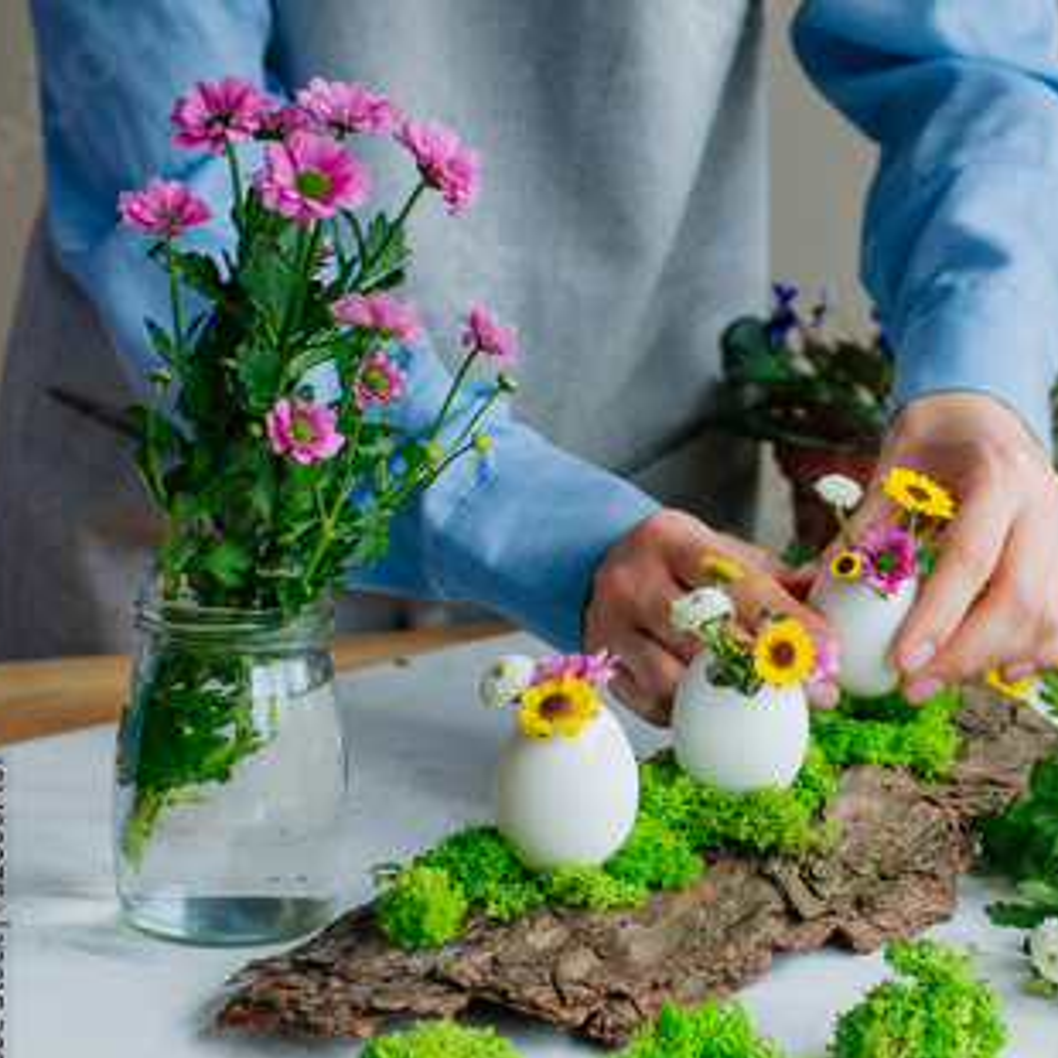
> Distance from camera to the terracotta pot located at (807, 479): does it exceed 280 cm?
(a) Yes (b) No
(b) No
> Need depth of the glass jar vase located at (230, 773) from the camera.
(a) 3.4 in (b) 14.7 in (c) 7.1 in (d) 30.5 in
(d) 30.5 in
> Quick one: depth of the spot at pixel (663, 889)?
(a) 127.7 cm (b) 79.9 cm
(b) 79.9 cm
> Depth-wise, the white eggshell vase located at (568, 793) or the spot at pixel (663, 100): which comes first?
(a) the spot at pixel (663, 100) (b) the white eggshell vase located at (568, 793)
(b) the white eggshell vase located at (568, 793)
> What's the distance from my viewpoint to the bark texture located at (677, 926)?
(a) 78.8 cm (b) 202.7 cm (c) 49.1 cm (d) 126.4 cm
(a) 78.8 cm
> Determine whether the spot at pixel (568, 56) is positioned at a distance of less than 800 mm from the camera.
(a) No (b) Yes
(a) No
